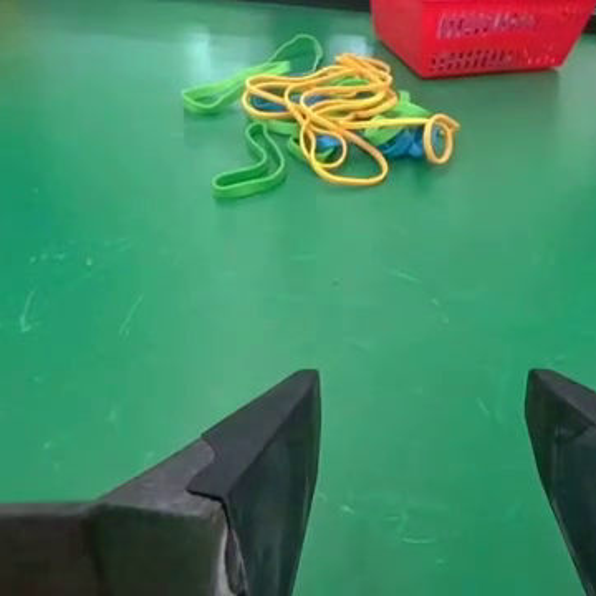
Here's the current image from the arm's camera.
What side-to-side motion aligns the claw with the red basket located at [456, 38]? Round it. 4 cm right.
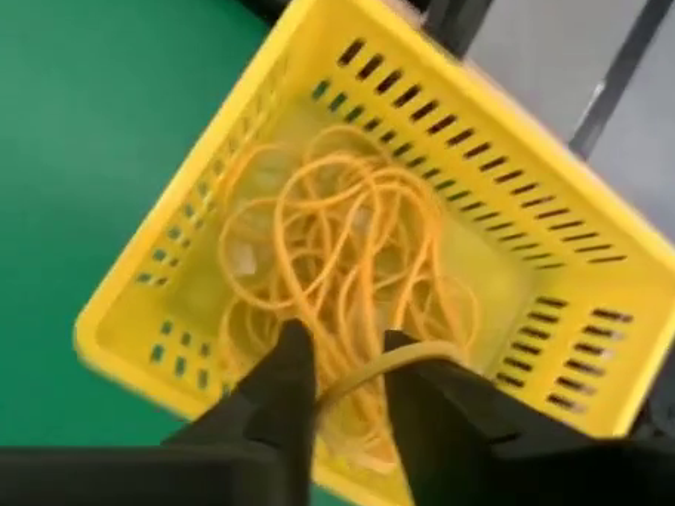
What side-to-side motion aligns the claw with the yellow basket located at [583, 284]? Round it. 9 cm right.
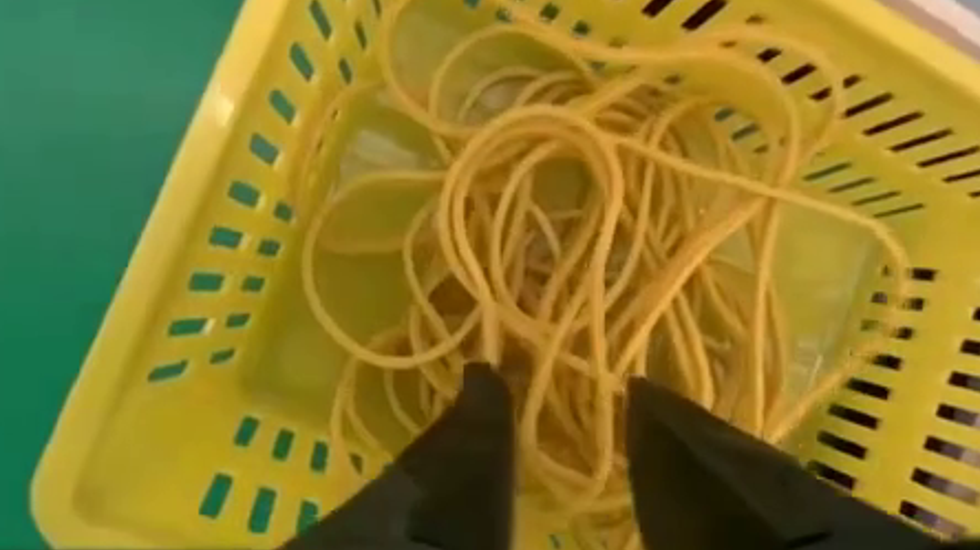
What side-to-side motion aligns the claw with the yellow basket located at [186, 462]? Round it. 6 cm left.
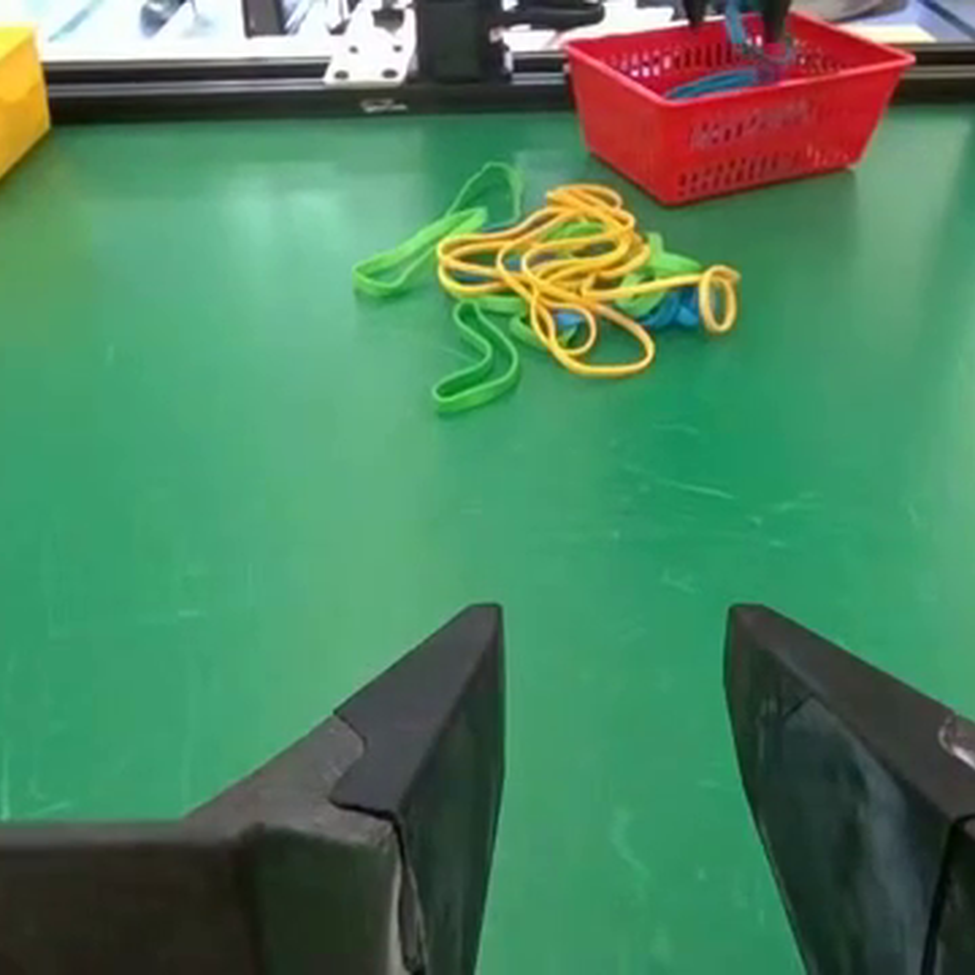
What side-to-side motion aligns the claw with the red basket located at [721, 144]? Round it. 8 cm right.
